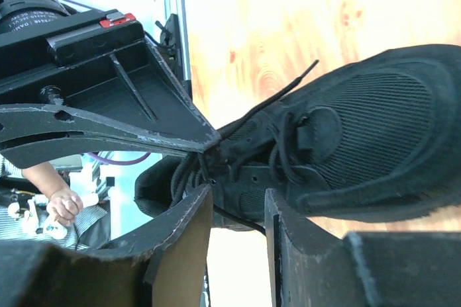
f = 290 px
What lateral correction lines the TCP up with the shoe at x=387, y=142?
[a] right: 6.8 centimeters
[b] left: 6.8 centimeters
a
